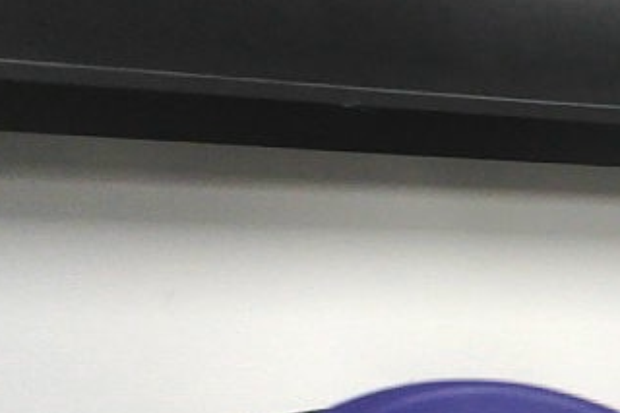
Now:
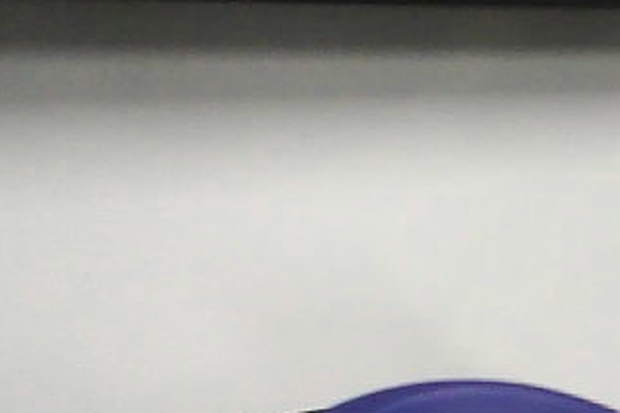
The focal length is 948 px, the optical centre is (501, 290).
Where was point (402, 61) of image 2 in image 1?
out of view
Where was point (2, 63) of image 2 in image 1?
[377, 198]
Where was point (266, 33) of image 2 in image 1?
[585, 183]
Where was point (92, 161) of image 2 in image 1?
[430, 282]
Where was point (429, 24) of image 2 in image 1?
out of view
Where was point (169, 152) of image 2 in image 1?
[491, 278]
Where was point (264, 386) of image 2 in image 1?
out of view
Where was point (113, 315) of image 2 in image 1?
hidden
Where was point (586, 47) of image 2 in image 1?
out of view
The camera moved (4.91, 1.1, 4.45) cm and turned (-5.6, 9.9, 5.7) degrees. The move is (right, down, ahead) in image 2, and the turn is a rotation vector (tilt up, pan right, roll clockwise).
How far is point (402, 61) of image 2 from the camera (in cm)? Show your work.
Same point in image 1: out of view, so can't triangulate
Estimated depth ≈ 39.9 cm
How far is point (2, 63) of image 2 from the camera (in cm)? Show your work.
Same point in image 1: (377, 198)
Lens distortion: small
Corrected for the turn = (377, 198) rotated by (5.6, -9.9, -5.7) degrees = (188, 120)
Disparity in x = 188 - 2 = 186 px
Pixels from centre = 188 - 501 = -313 px
Depth = (focal length × move right - pixels from centre × move ahead) / disparity = (948 × 4.91 - (-313) × 4.45) / 186 = (4654.68 - (-1392.85)) / 186 = 6047.53 / 186 = 32.5 cm
